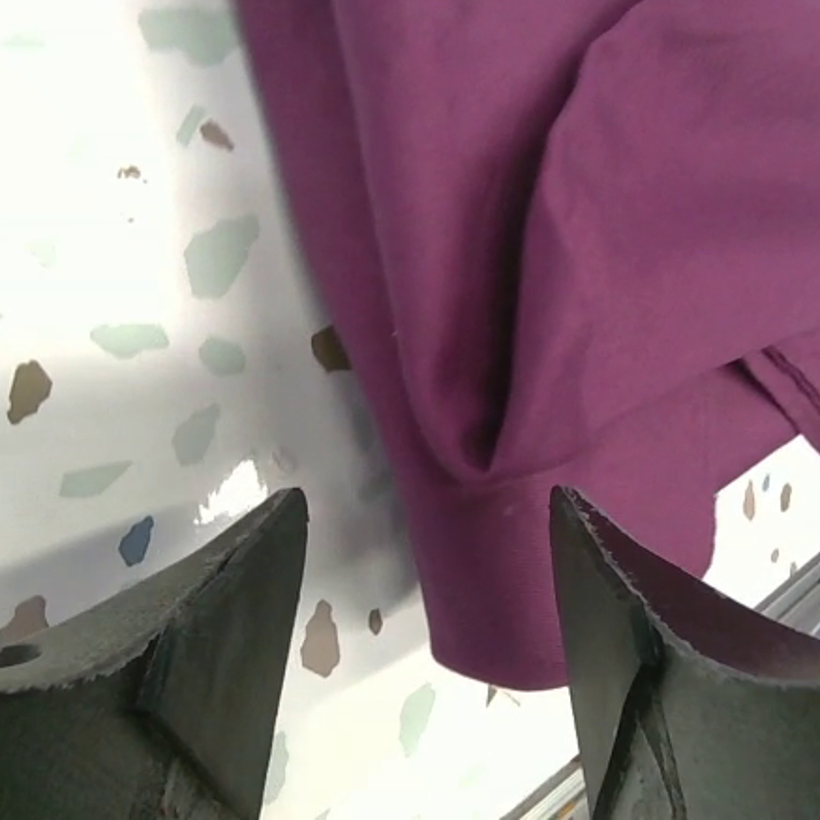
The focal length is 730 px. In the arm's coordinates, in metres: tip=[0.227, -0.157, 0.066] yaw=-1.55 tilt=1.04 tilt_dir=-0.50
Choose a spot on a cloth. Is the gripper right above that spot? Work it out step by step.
Cloth: pixel (618, 201)
Going straight down, the gripper lands at: (294, 468)
Gap right in the image ≈ 0.049 m
Gap up in the image ≈ 0.065 m
Image right, in the arm's axes = (cos(yaw), sin(yaw)) = (cos(-1.55), sin(-1.55)) = (0.021, -1.000)
Image up, in the arm's axes = (-sin(yaw), cos(yaw)) = (1.000, 0.021)
Move = gap right * image right + gap up * image up = 0.049 * (0.021, -1.000) + 0.065 * (1.000, 0.021) = (0.066, -0.048) m
Target = tip + move = (0.227, -0.157) + (0.066, -0.048) = (0.293, -0.205) m
Distance to move = sqrt(0.066^2 + (-0.048)^2) = 0.082 m
Lined up (within 0.02 m)? 0.082 >= 0.02, so no
